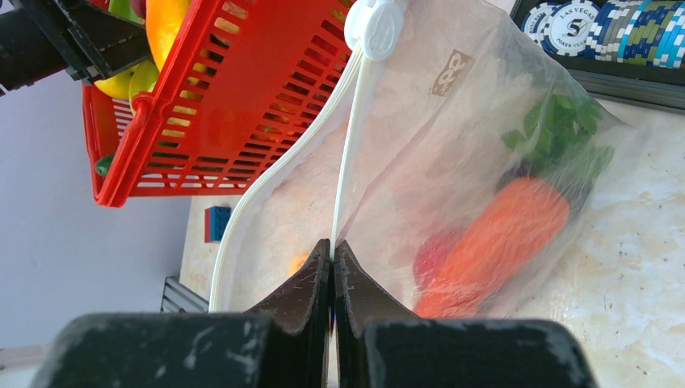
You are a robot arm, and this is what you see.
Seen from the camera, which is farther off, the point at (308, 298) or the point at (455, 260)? The point at (455, 260).
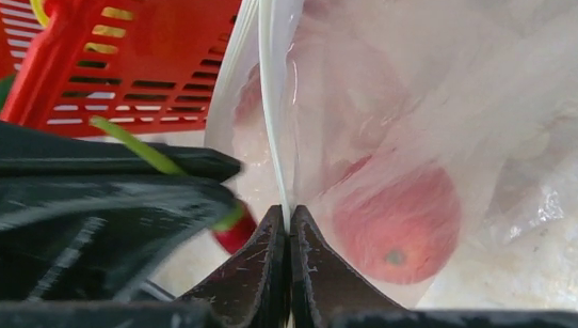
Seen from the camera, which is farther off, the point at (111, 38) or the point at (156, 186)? The point at (111, 38).
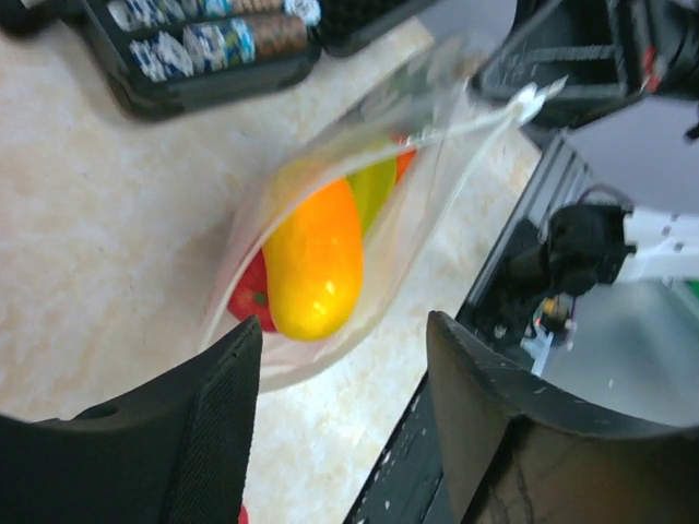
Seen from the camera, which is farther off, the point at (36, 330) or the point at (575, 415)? The point at (36, 330).
